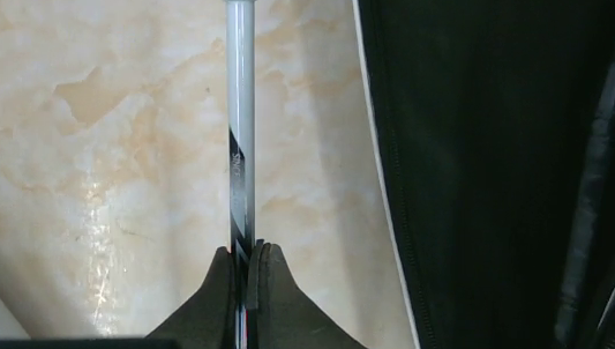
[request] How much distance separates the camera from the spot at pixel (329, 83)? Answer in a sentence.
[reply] The camera sees the spot at pixel (329, 83) at a depth of 277 mm.
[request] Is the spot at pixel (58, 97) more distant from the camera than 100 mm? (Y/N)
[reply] Y
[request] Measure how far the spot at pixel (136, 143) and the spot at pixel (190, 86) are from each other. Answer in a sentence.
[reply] The estimated distance from the spot at pixel (190, 86) to the spot at pixel (136, 143) is 45 mm.
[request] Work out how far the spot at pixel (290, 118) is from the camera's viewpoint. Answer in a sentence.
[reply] From the viewpoint of this photo, the spot at pixel (290, 118) is 277 mm away.
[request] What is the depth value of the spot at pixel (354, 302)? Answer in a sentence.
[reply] Relative to the camera, the spot at pixel (354, 302) sits at a depth of 281 mm.
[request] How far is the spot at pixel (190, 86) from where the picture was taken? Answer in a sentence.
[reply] The z-distance from the camera to the spot at pixel (190, 86) is 275 mm.
